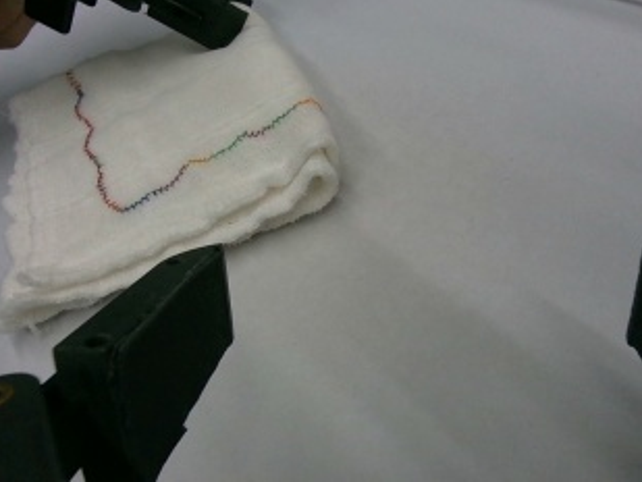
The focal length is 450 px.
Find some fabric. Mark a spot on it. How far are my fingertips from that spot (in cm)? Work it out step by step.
Where the fingertips would meet: at (423, 258), depth ≈ 11.2 cm
Fabric: at (175, 148), depth ≈ 17.9 cm
Forward = object depth - fingertip depth = 17.9 - 11.2 = 6.7 cm
Right of the fingertips ≈ -9.3 cm
Down from the fingertips ≈ -4.0 cm
Distance = √(forward² + right² + down²) = √(6.7² + (-9.3)² + (-4.0)²) = 12.1 cm
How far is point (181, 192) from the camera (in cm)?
16.8
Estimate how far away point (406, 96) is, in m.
0.188
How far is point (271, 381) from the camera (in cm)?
13.3
